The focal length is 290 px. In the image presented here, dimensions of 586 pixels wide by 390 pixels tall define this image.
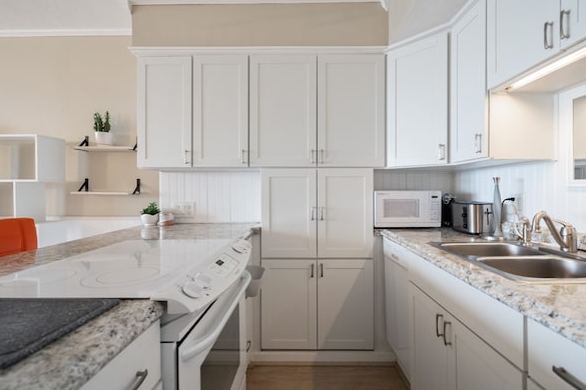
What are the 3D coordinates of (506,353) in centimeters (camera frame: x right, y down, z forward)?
(64, 47, 84)

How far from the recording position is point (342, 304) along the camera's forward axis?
82.7 inches

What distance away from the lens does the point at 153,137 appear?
2.19 metres

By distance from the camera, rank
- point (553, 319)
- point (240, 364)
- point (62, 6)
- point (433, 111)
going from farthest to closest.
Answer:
1. point (62, 6)
2. point (433, 111)
3. point (240, 364)
4. point (553, 319)

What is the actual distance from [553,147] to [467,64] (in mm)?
633

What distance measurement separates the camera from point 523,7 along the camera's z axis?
3.93ft

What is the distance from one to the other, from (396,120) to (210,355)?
6.00ft

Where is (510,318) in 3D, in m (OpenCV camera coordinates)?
(0.64, 0.36, 0.82)

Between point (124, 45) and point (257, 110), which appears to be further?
point (124, 45)

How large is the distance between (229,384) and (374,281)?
125 cm

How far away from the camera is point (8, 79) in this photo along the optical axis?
274 centimetres

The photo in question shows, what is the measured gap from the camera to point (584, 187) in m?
1.29

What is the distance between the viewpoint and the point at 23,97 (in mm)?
2743

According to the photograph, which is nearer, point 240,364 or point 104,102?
point 240,364

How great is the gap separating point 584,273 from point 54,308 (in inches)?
67.2

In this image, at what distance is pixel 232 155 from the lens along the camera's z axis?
2155mm

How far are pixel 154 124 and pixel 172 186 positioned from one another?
22.5 inches

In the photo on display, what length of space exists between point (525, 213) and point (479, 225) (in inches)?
9.6

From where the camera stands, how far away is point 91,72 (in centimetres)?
271

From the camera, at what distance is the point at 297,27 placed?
2148mm

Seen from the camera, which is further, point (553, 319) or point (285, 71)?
point (285, 71)

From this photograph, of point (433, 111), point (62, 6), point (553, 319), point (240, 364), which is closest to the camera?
point (553, 319)

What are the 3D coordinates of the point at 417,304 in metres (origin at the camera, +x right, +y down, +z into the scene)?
(0.66, 0.58, 1.51)
